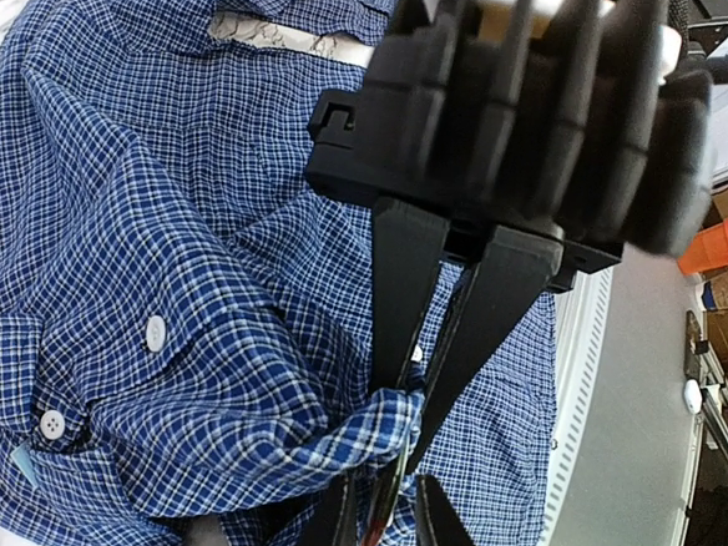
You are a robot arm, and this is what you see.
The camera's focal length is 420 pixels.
Depth estimate for pixel (x=39, y=319), please. (Unit: metres) A rough figure will do.

0.15

Depth estimate for pixel (x=193, y=197), please. (Unit: metres) A rough figure will do.

0.24

Depth estimate for pixel (x=570, y=545), please. (Unit: metres) A rough figure will do.

0.33

Depth estimate for pixel (x=581, y=416), please. (Unit: metres) A rough figure will do.

0.38

Depth estimate for pixel (x=299, y=72), please. (Unit: metres) A rough figure will do.

0.31

